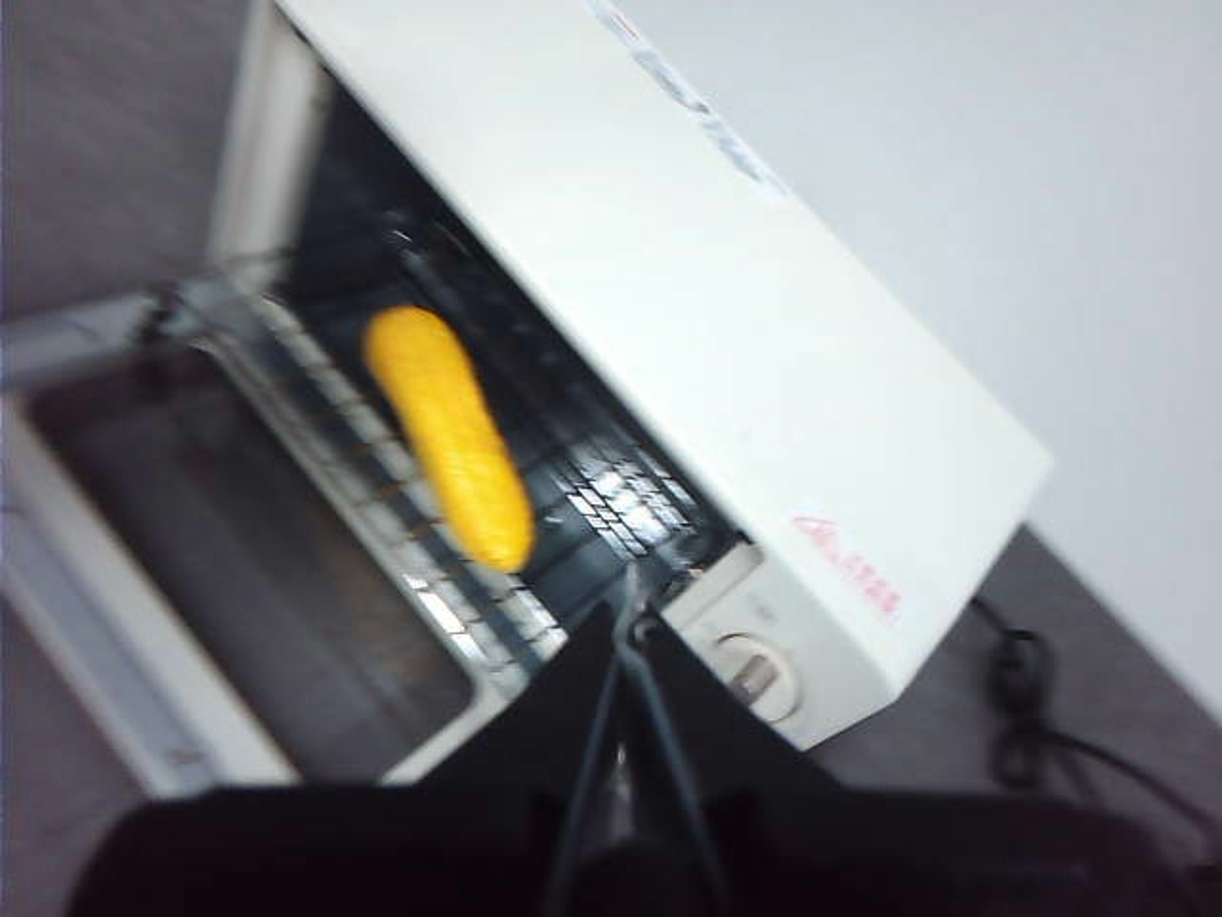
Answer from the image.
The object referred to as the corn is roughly 13.1 cm long.
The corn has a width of 3.7 cm.
